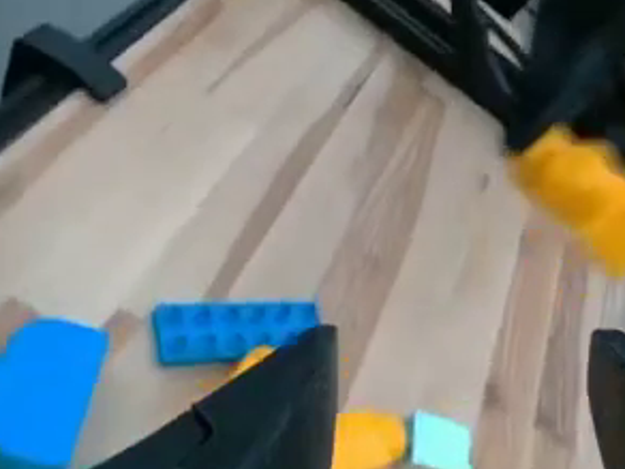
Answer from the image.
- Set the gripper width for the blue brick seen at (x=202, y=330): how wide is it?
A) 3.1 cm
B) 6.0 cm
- A) 3.1 cm
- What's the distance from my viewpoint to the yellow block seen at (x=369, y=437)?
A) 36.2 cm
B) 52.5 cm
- A) 36.2 cm
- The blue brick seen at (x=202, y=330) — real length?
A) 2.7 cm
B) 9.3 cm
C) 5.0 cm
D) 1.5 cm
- B) 9.3 cm
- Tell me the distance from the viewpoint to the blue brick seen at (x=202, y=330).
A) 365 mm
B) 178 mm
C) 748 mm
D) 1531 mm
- A) 365 mm
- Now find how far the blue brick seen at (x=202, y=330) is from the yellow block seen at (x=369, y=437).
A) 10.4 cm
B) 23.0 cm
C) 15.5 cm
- A) 10.4 cm
